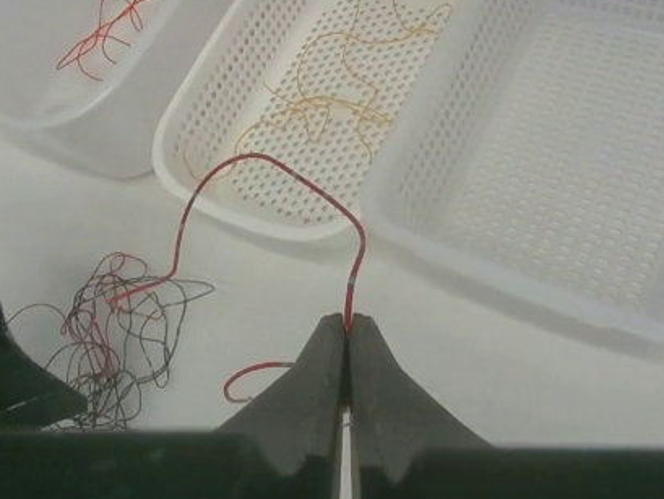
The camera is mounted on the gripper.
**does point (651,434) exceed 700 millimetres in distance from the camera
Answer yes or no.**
No.

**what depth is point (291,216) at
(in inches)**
24.6 inches or so.

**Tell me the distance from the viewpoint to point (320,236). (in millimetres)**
514 millimetres from the camera.

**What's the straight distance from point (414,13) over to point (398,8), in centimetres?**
I get 2.1 centimetres.

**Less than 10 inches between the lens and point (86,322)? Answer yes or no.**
No.

